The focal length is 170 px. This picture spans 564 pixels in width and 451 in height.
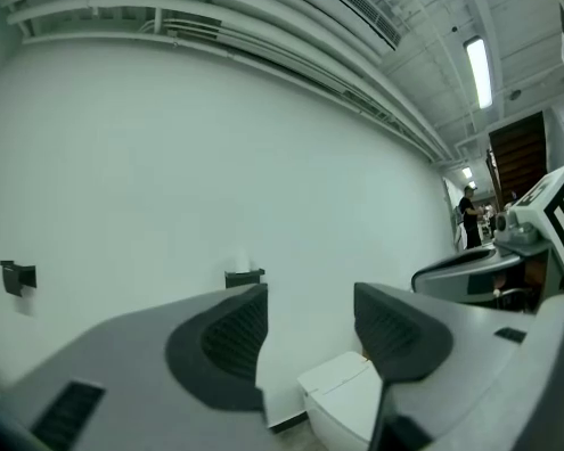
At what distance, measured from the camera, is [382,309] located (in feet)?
0.271

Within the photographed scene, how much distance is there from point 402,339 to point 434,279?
11.0 cm

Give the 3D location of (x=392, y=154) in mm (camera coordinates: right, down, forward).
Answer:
(1386, -887, 1769)

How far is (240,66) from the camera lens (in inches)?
37.58

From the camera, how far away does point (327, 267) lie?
3.438 feet

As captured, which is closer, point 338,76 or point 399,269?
point 338,76

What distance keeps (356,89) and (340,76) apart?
31.3cm

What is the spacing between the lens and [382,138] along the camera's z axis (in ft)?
5.615

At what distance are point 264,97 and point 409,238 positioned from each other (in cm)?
201.5

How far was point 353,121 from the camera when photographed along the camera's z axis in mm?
1468

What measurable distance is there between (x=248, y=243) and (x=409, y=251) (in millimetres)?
1744

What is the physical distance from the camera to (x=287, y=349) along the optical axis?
844mm

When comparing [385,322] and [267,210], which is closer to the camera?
[385,322]

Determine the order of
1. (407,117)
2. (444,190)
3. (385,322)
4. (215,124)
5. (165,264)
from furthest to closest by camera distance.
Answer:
1. (444,190)
2. (407,117)
3. (215,124)
4. (165,264)
5. (385,322)

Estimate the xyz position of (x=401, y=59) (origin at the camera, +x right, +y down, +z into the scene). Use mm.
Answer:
(1173, -1689, 1001)

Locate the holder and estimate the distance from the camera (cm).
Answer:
[245, 278], 74.5 cm

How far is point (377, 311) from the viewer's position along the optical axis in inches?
3.42

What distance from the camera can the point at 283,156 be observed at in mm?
1017
